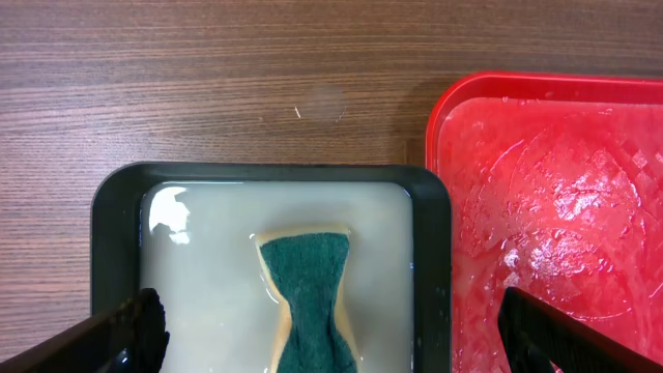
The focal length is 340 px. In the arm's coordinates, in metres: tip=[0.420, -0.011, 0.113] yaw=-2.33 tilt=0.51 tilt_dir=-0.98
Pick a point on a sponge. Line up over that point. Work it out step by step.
Sponge: at (303, 253)
Spot straight below the gripper: (310, 255)
Error right in the image ≈ -0.004 m
Error up in the image ≈ 0.001 m
Image right, in the arm's axes = (cos(yaw), sin(yaw)) = (cos(-2.33), sin(-2.33)) = (-0.688, -0.725)
Image up, in the arm's axes = (-sin(yaw), cos(yaw)) = (0.725, -0.688)
Move = error right · image right + error up · image up = -0.004 · (-0.688, -0.725) + 0.001 · (0.725, -0.688) = (0.003, 0.002) m
New position = tip + move = (0.420, -0.011) + (0.003, 0.002) = (0.423, -0.009) m
Length of the move = √(0.003² + 0.002²) = 0.004 m
Lined up to begin with (within 0.02 m)? 0.004 < 0.02, so yes
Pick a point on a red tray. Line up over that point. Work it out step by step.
Red tray: at (544, 141)
Spot straight below the gripper: (310, 255)
Error right in the image ≈ 0.167 m
Error up in the image ≈ 0.073 m
Image right, in the arm's axes = (cos(yaw), sin(yaw)) = (cos(-2.33), sin(-2.33)) = (-0.688, -0.725)
Image up, in the arm's axes = (-sin(yaw), cos(yaw)) = (0.725, -0.688)
Move = error right · image right + error up · image up = 0.167 · (-0.688, -0.725) + 0.073 · (0.725, -0.688) = (-0.062, -0.171) m
New position = tip + move = (0.420, -0.011) + (-0.062, -0.171) = (0.358, -0.182) m
Length of the move = √((-0.062)² + (-0.171)²) = 0.182 m
Lined up to begin with (within 0.02 m)? 0.182 ≥ 0.02, so no
